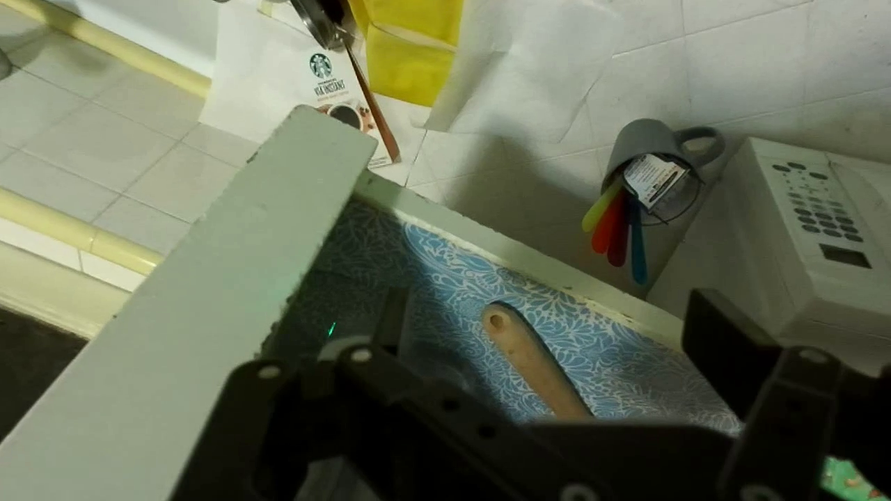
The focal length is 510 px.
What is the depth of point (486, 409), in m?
0.091
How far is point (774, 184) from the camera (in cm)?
49.5
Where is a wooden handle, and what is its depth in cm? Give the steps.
Location: (515, 338)
Endpoints: (521, 375), (550, 352)
Size in pixels = √((550 - 521)² + (375 - 352)²) = 37 px
Physical size ≈ 2.3 cm
Distance from the camera = focal length · physical size / size in pixels = 510 · 2.3 / 37 = 31.7 cm
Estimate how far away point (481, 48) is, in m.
0.541
